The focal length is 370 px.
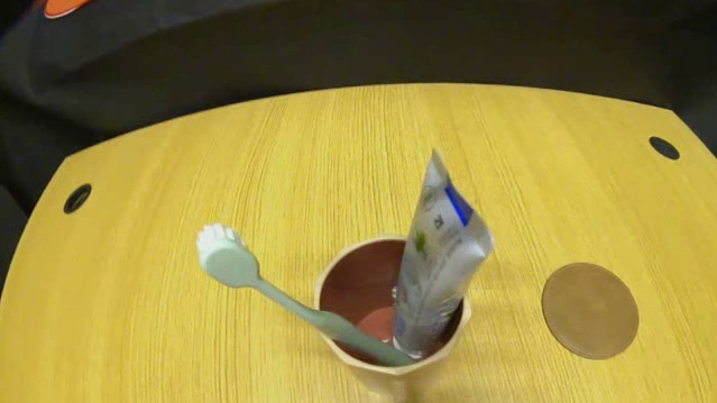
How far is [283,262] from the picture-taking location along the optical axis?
11.51 inches

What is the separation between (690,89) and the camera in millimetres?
390

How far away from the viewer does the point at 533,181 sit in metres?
0.328

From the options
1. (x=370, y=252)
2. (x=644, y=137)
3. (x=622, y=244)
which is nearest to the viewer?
(x=370, y=252)

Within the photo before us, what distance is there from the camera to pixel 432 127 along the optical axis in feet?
1.312

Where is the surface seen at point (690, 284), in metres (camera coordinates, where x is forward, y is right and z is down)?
(0.225, 0.312, 0.069)

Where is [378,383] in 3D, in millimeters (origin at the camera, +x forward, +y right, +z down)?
(166, 7, 107)

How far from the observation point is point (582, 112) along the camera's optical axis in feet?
1.375

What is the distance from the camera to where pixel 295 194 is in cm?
34.4

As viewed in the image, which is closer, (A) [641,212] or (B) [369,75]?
(A) [641,212]

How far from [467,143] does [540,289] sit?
0.199 metres

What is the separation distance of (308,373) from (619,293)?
0.865ft

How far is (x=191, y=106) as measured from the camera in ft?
1.587

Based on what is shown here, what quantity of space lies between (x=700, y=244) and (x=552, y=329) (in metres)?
0.233

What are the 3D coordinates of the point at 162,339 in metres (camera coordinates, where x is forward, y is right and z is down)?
(0.255, -0.177, 0.114)

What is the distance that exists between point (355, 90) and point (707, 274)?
496 mm

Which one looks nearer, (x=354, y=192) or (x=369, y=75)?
(x=354, y=192)

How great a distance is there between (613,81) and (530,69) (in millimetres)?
143

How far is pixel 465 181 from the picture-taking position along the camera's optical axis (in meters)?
0.333

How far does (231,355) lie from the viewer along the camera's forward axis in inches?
9.46

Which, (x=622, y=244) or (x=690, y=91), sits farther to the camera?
(x=690, y=91)

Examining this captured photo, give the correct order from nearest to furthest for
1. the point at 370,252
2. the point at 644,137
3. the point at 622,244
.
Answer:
the point at 370,252
the point at 622,244
the point at 644,137

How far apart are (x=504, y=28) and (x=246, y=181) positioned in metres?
0.369
